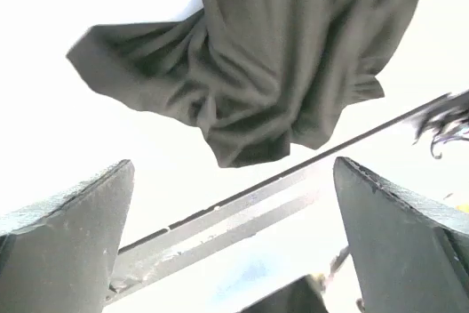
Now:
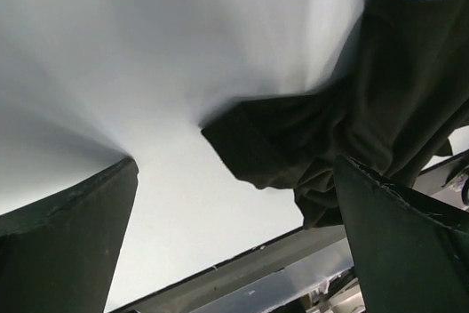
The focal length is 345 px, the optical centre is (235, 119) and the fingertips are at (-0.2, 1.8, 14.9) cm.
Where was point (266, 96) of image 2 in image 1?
[122, 22]
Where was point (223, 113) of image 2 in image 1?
[81, 37]
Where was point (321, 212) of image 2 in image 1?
[235, 151]
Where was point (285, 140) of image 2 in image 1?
[152, 64]
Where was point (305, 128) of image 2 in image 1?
[169, 53]
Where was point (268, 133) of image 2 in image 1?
[132, 57]
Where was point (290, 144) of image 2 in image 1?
[157, 68]
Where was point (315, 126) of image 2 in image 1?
[179, 51]
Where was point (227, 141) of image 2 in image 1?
[89, 63]
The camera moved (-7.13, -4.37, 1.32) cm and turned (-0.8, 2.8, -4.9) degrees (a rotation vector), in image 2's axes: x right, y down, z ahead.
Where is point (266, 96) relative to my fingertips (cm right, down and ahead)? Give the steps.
Match in image 1: (122, 22)
Lens distortion: small
With the camera's turn undone = (122, 22) rotated by (0.8, -2.8, 4.9) degrees = (112, 5)
Disparity in x = 112 - 266 = -154 px
Pixels from centre = 112 - 235 = -123 px
Depth = (focal length · move right - pixels from centre · move ahead) / disparity = (345 · (-7.13) - (-123) · 1.32) / (-154) = (-2459.85 - (-162.36)) / (-154) = -2297.49 / (-154) = 14.9 cm
Right of the camera = (x - centre x) · depth / focal length = (266 - 235) · 14.9 / 345 = 1.3 cm
Down from the camera = (y - centre y) · depth / focal length = (96 - 119) · 14.9 / 345 = -1.0 cm
Offset = (right, down, depth) - fingertips = (1.3, -1.0, 14.9) - (-0.2, 1.8, 14.9) = (1.5, -2.8, 0.0) cm
Would the fingertips close on that exact spot? no
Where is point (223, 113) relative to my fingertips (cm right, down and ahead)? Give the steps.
Match in image 1: (81, 37)
Lens distortion: small
With the camera's turn undone = (81, 37) rotated by (0.8, -2.8, 4.9) degrees = (68, 16)
Disparity in x = 68 - 223 = -155 px
Pixels from centre = 68 - 235 = -167 px
Depth = (focal length · move right - pixels from centre · move ahead) / disparity = (345 · (-7.13) - (-167) · 1.32) / (-155) = (-2459.85 - (-220.44)) / (-155) = -2239.41 / (-155) = 14.4 cm
Right of the camera = (x - centre x) · depth / focal length = (223 - 235) · 14.4 / 345 = -0.5 cm
Down from the camera = (y - centre y) · depth / focal length = (113 - 119) · 14.4 / 345 = -0.3 cm
Offset = (right, down, depth) - fingertips = (-0.5, -0.3, 14.4) - (-0.2, 1.8, 14.9) = (-0.3, -2.1, -0.5) cm
Would the fingertips close on that exact spot? maybe
